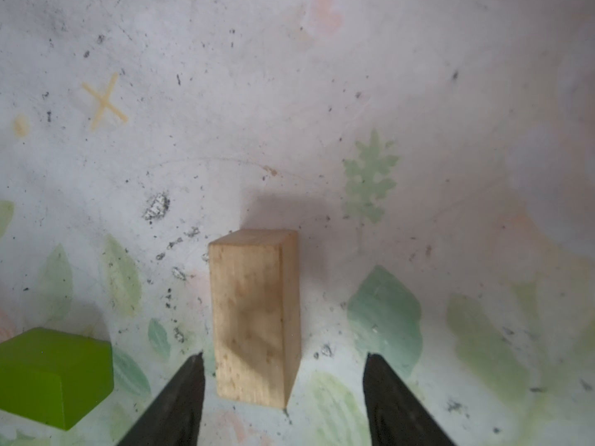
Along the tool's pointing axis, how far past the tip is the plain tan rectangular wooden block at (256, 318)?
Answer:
Something like 18 mm.
